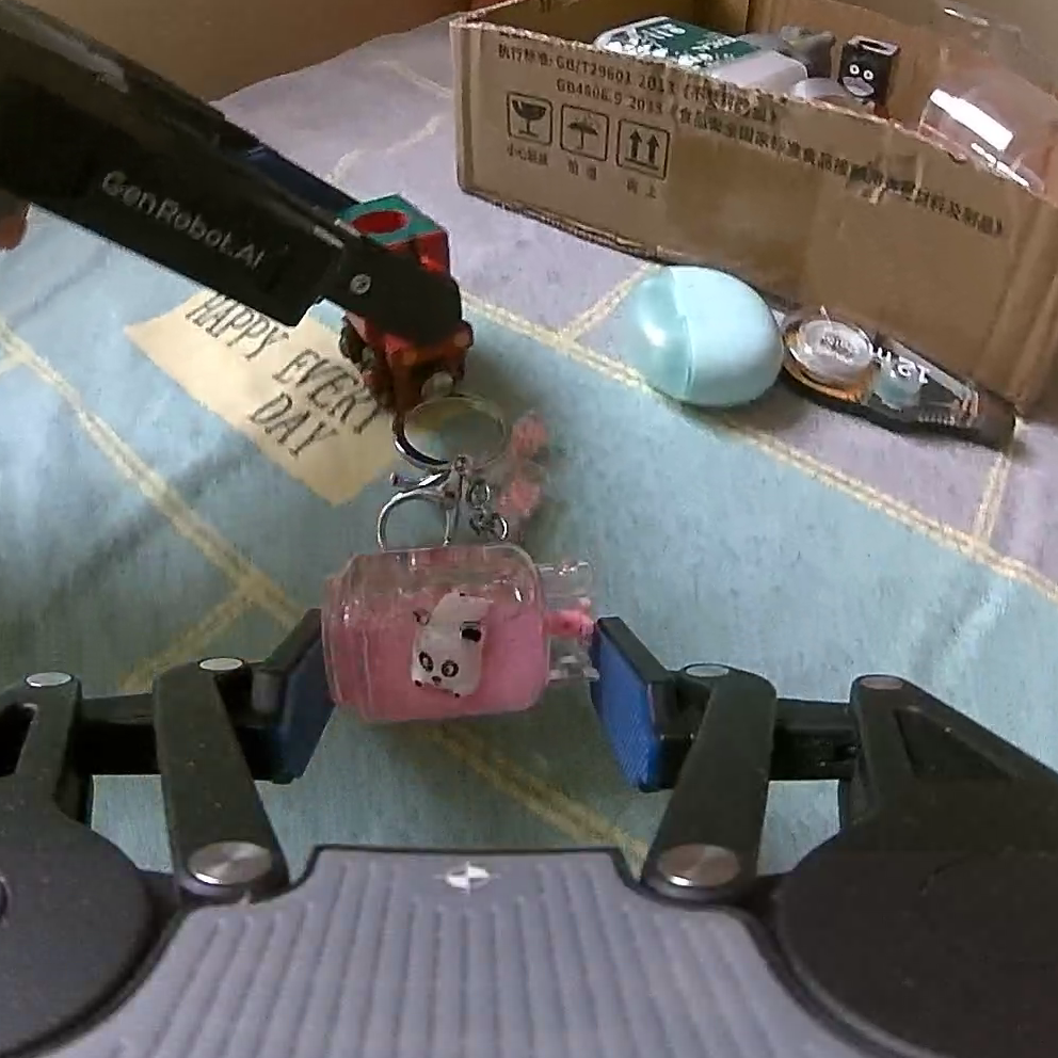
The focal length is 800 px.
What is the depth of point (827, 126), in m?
0.217
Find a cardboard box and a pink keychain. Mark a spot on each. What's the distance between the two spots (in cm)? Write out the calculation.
Cardboard box: pixel (852, 215), depth ≈ 23.0 cm
Pink keychain: pixel (449, 629), depth ≈ 12.6 cm
Offset across the image ≈ 16.6 cm
Depth offset = 23.0 - 12.6 = 10.4 cm
Straight-line distance = √(offset across the image² + depth offset²) = √(16.6² + 10.4²) = 19.6 cm
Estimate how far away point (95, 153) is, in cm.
11.9
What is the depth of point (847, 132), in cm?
21.5
